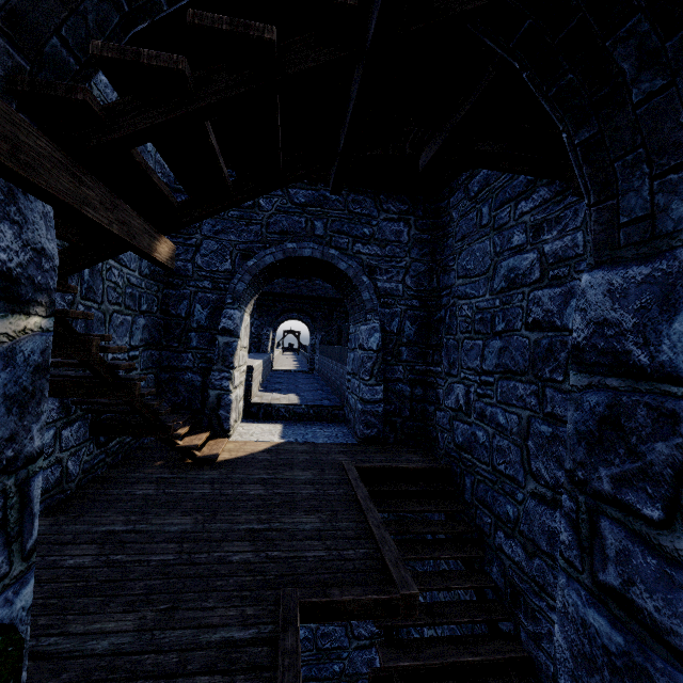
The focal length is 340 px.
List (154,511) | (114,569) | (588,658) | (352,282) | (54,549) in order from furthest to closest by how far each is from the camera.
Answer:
(352,282) → (154,511) → (54,549) → (114,569) → (588,658)

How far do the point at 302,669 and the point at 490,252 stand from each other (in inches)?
380

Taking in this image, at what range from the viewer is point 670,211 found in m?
1.54

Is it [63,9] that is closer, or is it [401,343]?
[63,9]

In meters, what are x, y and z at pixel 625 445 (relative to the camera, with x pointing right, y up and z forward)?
(1.40, -0.51, 1.69)

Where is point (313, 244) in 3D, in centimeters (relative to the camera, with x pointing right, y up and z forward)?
(-63, 214, 757)

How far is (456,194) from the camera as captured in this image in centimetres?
728

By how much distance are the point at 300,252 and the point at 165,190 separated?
18.1 feet

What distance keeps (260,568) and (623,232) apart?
386 cm

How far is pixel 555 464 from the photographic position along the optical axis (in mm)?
4152

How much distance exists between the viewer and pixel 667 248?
5.11 feet

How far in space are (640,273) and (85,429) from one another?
6.10 meters

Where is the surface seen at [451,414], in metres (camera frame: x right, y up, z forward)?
(2.20, -1.46, 6.80)

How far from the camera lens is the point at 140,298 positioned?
618 centimetres

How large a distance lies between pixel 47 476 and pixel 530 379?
6.20 meters

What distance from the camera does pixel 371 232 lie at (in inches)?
310

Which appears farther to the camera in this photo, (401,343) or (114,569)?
(401,343)

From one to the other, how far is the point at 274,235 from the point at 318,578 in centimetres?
643

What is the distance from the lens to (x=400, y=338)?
7.98 m

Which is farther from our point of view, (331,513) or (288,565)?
(331,513)

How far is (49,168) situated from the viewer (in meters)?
1.29

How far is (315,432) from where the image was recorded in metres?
8.47

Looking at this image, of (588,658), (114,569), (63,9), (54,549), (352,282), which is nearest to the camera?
(63,9)
